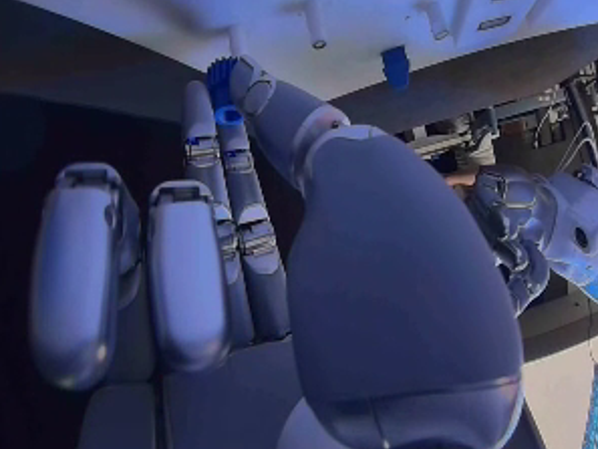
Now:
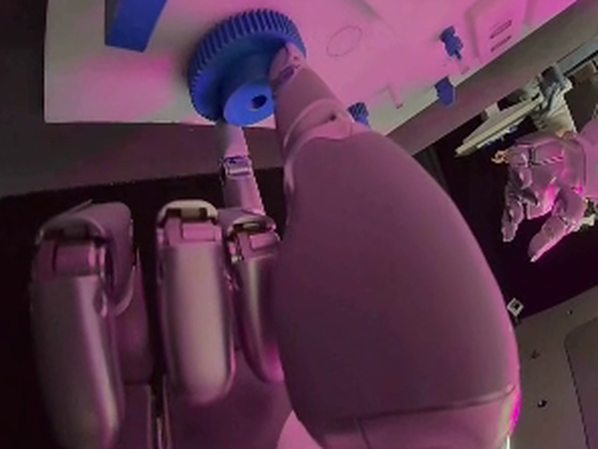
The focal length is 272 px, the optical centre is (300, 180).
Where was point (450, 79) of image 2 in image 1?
[404, 53]
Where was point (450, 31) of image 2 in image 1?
out of view
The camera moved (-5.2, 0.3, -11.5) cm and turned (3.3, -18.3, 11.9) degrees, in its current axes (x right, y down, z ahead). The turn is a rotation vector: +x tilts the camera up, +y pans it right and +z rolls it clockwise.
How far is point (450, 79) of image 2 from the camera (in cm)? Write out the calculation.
Same point in image 1: (404, 53)
Lens distortion: too large to triangulate
Depth by eye ≈ 29.0 cm
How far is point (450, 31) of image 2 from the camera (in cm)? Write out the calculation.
Same point in image 1: out of view, so can't triangulate
Depth by eye ≈ 18.0 cm
